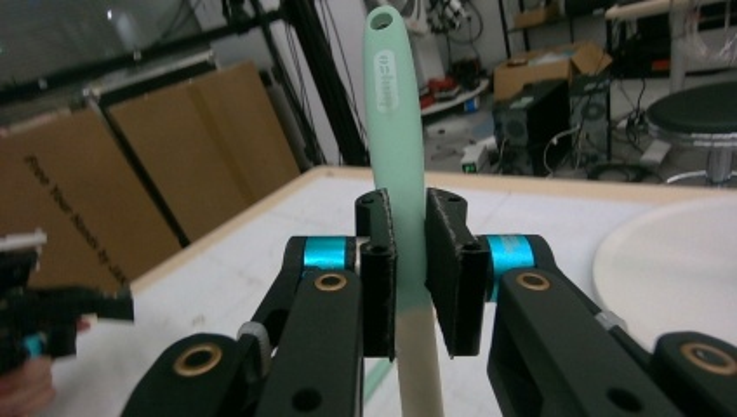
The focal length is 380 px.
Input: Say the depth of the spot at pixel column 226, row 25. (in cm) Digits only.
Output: 126.0
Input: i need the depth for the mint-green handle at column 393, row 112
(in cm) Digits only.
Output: 11.8
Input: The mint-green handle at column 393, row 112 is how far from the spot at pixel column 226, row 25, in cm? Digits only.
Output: 137.1
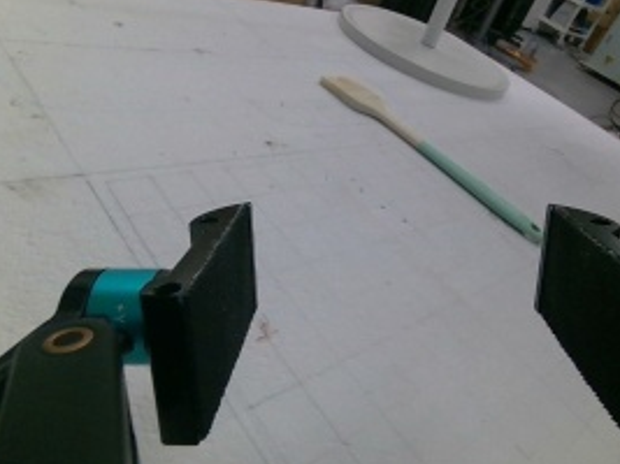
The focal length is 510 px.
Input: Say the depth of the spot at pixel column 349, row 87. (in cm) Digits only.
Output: 39.4
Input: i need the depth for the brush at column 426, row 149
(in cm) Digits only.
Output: 34.8
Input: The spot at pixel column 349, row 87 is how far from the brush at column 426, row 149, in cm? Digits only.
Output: 8.9
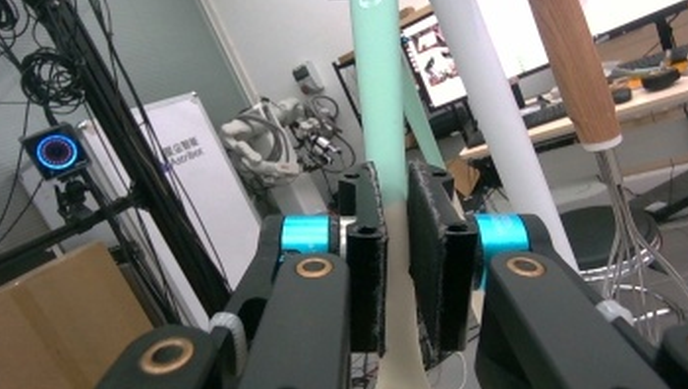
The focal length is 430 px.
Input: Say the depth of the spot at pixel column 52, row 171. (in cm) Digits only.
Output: 116.5
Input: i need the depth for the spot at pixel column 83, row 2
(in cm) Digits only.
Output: 134.0
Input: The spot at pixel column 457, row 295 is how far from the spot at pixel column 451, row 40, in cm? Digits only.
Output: 13.8
